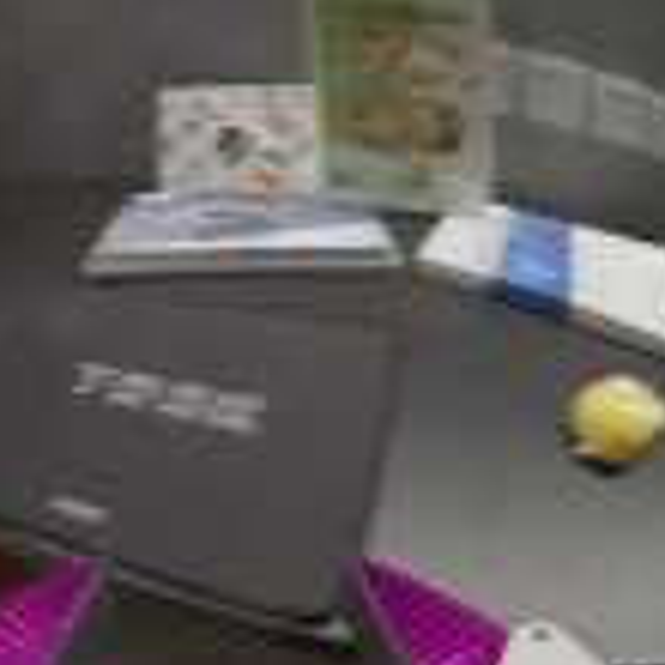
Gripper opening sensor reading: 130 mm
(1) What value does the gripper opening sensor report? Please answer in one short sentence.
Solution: The gripper opening sensor reports 130 mm.
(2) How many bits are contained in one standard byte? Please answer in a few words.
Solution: Eight bits
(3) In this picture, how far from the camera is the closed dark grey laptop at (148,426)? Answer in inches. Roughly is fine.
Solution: 12 inches.
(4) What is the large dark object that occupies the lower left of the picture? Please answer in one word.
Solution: Laptop
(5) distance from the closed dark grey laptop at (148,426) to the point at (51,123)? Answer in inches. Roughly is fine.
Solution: 24 inches or so.
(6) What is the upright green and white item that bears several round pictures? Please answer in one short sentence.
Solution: It appears to be a printed leaflet or poster.
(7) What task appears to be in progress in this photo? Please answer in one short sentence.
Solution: The gripper appears to be approaching a closed laptop on a table.
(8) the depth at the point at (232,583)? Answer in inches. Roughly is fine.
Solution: The depth is 8 inches.
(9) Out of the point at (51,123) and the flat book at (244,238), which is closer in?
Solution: The flat book at (244,238).
